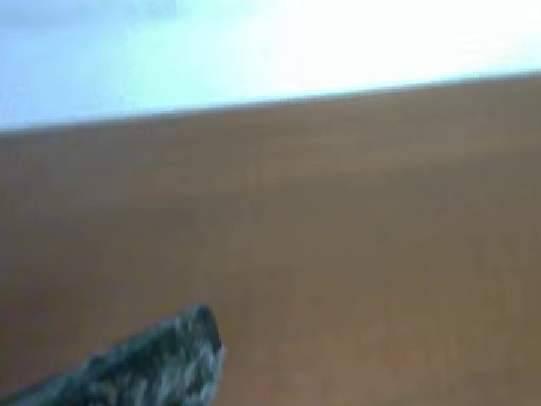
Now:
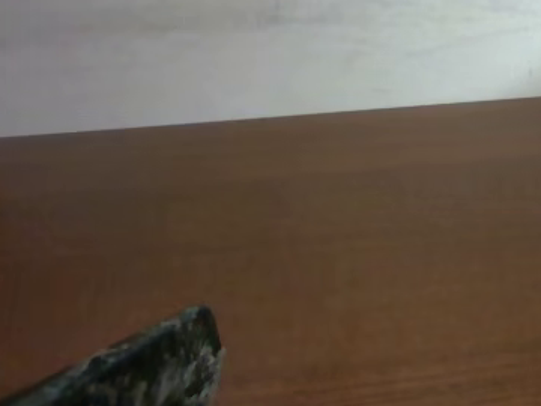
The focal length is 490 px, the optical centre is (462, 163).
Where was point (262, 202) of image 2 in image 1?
[169, 230]
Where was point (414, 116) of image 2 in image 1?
[329, 108]
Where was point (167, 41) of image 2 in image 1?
[34, 36]
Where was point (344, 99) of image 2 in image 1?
[253, 90]
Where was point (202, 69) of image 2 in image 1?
[84, 65]
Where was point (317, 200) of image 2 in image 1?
[228, 226]
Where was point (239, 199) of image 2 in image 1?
[144, 227]
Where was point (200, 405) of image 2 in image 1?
on the gripper
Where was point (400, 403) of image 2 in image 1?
out of view
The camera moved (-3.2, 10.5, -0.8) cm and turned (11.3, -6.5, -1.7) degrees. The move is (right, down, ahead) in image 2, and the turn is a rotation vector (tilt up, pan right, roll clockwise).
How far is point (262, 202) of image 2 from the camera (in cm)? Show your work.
Same point in image 1: (169, 230)
Lens distortion: small
With the camera's turn undone = (169, 230) rotated by (-11.3, 6.5, 1.7) degrees = (226, 317)
Disparity in y = 317 − 202 = 115 px
Pixels from centre = 317 − 163 = 154 px
Depth = (focal length × move down − pixels from centre × move ahead) ÷ disparity = (490 × 10.5 − 154 × (-0.8)) ÷ 115 = (5145 − (-123.2)) ÷ 115 = 5268.2 ÷ 115 = 45.8 cm
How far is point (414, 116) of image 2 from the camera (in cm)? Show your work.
Same point in image 1: (329, 108)
Lens distortion: small
With the camera's turn undone = (329, 108) rotated by (-11.3, 6.5, 1.7) degrees = (388, 202)
Disparity in y = 202 − 116 = 86 px
Pixels from centre = 202 − 163 = 39 px
Depth = (focal length × move down − pixels from centre × move ahead) ÷ disparity = (490 × 10.5 − 39 × (-0.8)) ÷ 86 = (5145 − (-31.2)) ÷ 86 = 5176.2 ÷ 86 = 60.2 cm
